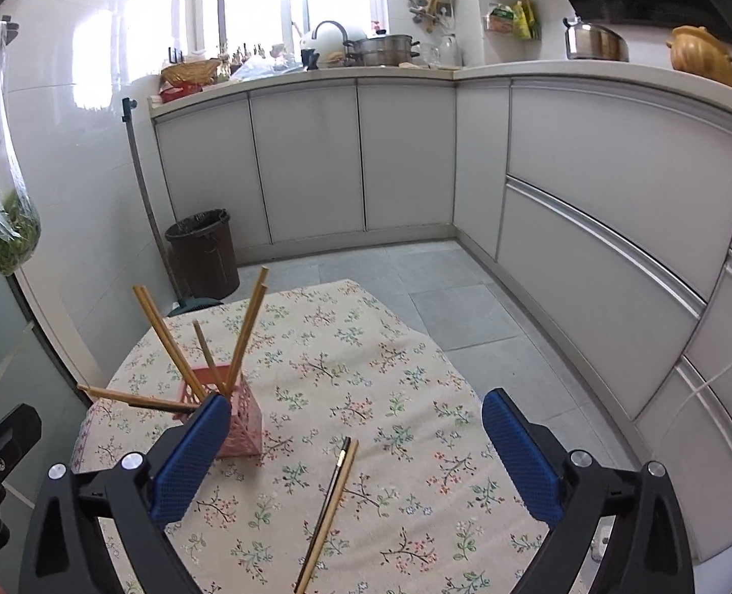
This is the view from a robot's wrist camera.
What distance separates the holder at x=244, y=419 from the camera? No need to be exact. Approx. 304 mm
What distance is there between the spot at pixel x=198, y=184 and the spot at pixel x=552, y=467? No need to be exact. Approx. 1328 mm
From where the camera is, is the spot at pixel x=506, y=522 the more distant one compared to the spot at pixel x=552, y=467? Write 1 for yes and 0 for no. 1
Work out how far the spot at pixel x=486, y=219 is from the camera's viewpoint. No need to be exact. Approx. 1072 mm
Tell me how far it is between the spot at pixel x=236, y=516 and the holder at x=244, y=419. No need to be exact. Approx. 117 mm
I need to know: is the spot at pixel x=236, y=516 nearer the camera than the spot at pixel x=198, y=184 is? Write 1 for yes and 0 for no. 1
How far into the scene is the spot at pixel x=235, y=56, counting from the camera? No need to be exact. Approx. 1210 mm
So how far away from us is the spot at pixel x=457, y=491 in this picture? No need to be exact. Approx. 282 mm
